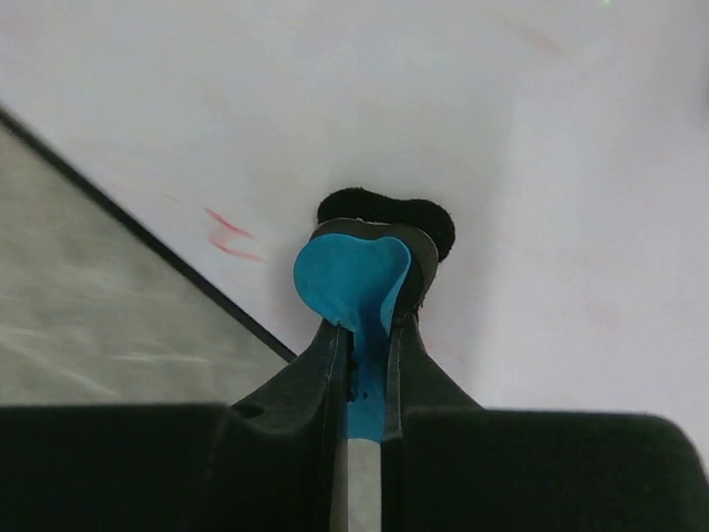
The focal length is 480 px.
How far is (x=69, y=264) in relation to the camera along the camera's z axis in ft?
0.512

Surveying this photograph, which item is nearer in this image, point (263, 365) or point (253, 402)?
point (253, 402)

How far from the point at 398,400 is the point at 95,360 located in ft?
0.414

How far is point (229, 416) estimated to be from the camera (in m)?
0.043

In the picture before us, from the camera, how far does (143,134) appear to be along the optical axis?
0.503 ft

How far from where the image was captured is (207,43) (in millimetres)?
152

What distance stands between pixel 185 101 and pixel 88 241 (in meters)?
0.053

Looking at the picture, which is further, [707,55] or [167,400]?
[167,400]

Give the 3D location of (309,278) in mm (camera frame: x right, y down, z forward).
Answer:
(-11, 3, 124)

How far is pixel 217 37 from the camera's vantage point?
152 mm

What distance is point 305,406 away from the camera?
3.15 inches

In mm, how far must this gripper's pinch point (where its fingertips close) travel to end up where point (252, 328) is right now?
56

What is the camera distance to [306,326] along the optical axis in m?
0.190

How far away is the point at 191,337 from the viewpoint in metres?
0.175

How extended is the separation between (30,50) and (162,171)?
0.045 meters

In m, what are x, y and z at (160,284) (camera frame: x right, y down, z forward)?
(-0.065, 0.006, 0.167)

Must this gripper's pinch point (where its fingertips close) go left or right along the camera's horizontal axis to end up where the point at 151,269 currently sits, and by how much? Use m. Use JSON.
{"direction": "left", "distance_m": 0.074}

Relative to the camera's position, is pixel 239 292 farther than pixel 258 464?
Yes

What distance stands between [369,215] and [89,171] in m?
0.087

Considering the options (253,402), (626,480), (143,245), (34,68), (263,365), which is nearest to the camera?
(626,480)

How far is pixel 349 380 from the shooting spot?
4.78 inches

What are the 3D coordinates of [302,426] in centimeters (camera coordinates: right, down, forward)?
(-0.7, 2.2, 6.7)

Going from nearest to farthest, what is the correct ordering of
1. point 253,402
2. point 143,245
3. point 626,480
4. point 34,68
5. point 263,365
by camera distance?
1. point 626,480
2. point 253,402
3. point 34,68
4. point 143,245
5. point 263,365

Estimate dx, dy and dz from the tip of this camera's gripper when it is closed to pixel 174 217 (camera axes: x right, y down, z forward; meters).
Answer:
(-0.066, -0.034, 0.014)

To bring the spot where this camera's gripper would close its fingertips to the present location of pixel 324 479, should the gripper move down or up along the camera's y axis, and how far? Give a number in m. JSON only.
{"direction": "down", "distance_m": 0.018}

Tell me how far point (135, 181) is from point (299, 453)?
0.123 metres
